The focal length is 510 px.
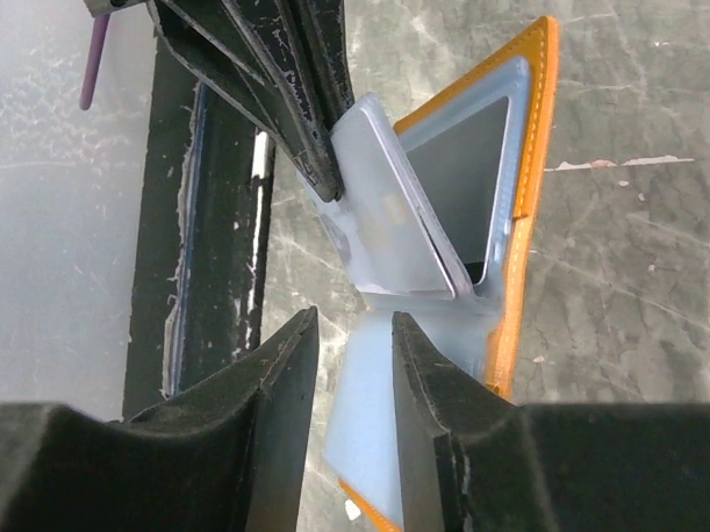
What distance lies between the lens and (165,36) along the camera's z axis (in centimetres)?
16.6

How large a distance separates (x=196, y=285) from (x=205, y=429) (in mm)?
288

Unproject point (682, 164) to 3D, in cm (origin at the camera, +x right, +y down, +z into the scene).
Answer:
(12.9, -4.0, 19.2)

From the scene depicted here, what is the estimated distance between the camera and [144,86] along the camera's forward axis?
1.274 feet

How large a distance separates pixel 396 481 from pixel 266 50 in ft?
0.42

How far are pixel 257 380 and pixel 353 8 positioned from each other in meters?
0.26

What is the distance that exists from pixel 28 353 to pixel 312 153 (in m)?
0.42

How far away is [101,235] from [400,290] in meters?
0.32

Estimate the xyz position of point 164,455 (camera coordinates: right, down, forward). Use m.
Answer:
(-0.017, 0.017, 0.045)

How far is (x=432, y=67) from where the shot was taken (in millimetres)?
257

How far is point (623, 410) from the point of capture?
3.3 centimetres

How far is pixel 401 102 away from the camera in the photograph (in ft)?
0.87

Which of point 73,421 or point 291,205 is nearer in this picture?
point 73,421

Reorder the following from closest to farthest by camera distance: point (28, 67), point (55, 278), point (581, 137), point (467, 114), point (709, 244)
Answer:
point (467, 114)
point (709, 244)
point (581, 137)
point (55, 278)
point (28, 67)

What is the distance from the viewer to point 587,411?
3.3 cm

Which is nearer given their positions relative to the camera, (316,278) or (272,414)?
(272,414)

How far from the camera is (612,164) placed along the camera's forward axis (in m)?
0.21

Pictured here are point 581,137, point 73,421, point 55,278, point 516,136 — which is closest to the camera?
point 73,421

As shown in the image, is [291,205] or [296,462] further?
[291,205]

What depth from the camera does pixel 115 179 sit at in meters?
0.40

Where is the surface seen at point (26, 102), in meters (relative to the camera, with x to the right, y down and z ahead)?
(-0.322, -0.160, 0.499)

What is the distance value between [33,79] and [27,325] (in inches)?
9.43

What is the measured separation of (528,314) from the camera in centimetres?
22.0
